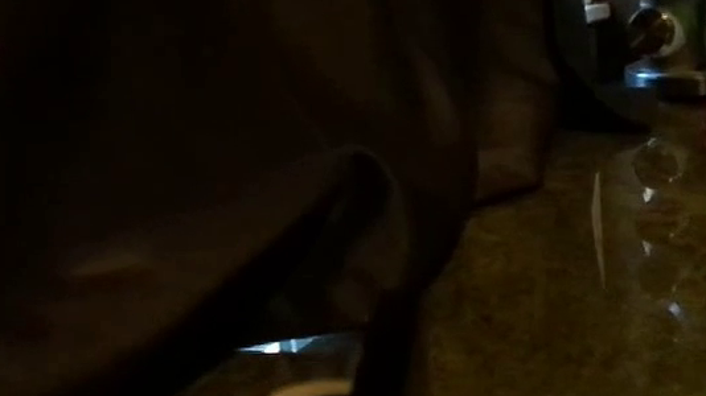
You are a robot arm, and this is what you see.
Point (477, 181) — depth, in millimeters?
611 mm.
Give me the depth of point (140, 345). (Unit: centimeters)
35 cm.
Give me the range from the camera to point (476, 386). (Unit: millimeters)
359 mm.
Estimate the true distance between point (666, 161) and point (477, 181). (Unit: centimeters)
16 cm.
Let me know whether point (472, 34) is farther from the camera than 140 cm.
No.
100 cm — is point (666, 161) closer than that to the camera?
Yes.
